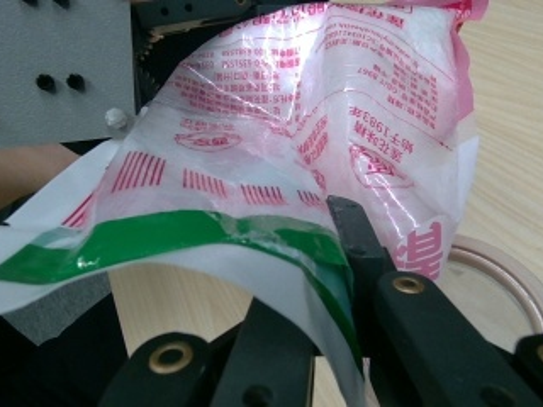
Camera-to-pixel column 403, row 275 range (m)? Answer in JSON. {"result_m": 0.074}
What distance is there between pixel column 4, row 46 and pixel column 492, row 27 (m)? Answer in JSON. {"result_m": 0.420}
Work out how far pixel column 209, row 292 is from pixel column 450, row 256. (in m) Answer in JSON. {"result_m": 0.182}
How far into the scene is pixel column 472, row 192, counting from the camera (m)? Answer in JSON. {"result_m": 0.255}
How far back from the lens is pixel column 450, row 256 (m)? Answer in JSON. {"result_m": 0.140}
